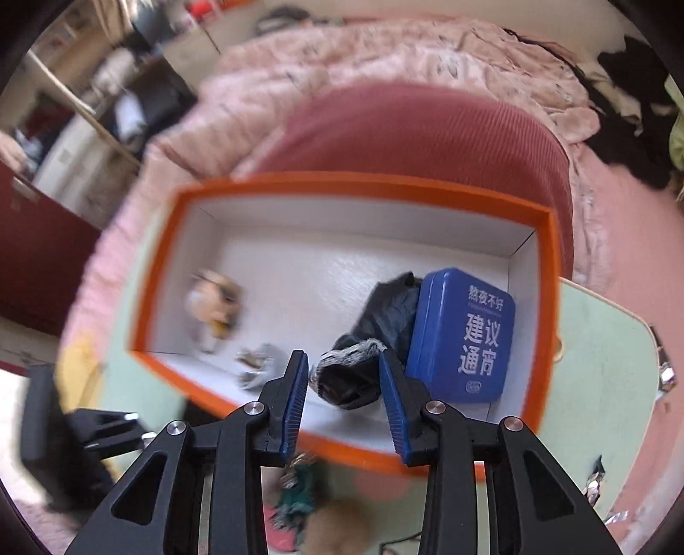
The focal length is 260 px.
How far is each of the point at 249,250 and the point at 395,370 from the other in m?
0.164

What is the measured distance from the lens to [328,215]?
175 mm

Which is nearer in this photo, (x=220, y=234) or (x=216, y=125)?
(x=220, y=234)

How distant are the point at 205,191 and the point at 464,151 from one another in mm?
195

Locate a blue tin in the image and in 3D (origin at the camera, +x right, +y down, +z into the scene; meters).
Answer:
[466, 337], at (0.058, 0.023, 0.113)

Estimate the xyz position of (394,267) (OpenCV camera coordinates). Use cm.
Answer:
(3.5, -1.6, 17.6)

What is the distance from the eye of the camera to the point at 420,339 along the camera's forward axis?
0.117 m

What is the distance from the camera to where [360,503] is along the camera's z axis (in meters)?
0.147

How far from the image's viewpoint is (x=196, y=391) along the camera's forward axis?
0.128 m

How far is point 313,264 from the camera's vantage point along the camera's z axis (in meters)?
0.194

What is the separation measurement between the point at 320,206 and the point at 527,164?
0.170m

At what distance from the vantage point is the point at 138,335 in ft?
0.475

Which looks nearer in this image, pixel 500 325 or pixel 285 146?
pixel 500 325

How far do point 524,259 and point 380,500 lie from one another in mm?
189

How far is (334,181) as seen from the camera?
0.139 metres

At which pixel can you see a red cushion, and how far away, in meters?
(428,137), 0.169 meters

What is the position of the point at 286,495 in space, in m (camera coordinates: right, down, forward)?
(-0.036, 0.131, 0.128)

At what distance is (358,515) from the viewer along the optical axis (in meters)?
0.143

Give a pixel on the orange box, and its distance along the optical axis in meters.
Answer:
(342, 188), 0.145 meters

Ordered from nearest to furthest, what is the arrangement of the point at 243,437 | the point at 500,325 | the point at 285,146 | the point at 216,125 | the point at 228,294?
the point at 243,437 → the point at 500,325 → the point at 228,294 → the point at 285,146 → the point at 216,125
